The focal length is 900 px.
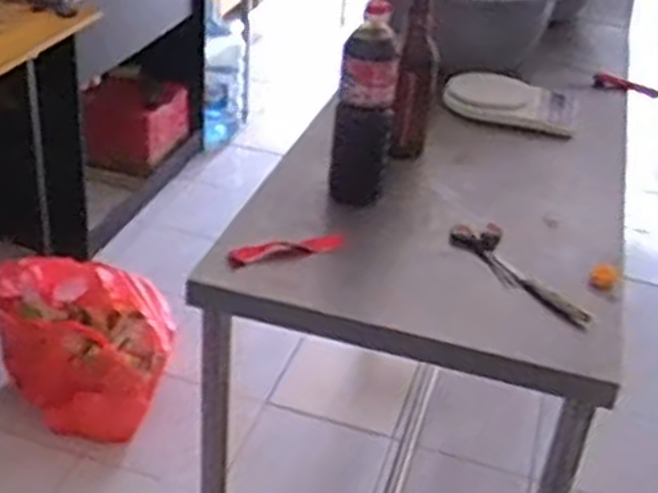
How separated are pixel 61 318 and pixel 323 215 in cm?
93.5

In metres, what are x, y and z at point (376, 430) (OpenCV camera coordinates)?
(0.107, 0.419, 2.065)

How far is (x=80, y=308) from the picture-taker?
1.921 meters

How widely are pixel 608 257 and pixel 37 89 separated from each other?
156.8cm

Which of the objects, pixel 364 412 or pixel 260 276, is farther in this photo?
pixel 364 412

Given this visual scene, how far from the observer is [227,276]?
1.075 metres

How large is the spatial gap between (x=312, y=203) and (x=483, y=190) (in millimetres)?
263

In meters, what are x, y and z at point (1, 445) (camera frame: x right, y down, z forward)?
(-0.724, 0.442, 1.965)

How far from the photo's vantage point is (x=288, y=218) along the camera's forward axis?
129.6 cm

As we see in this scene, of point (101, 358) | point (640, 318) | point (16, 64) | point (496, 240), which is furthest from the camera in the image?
point (640, 318)

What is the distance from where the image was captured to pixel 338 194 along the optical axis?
1223 millimetres

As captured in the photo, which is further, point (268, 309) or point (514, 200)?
point (514, 200)

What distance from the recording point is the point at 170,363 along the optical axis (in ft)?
6.393

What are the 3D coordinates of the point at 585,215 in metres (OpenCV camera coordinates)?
(0.358, -0.043, 1.277)

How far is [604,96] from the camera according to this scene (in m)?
1.717

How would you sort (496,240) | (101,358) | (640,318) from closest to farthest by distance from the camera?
(496,240)
(101,358)
(640,318)

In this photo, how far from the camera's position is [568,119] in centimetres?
156.2

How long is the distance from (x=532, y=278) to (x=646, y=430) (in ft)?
3.602

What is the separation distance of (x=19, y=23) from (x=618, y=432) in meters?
1.681

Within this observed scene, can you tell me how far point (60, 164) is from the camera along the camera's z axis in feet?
8.000

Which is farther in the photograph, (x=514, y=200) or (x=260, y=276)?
(x=514, y=200)

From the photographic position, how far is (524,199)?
128.7 centimetres

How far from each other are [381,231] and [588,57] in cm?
73.4
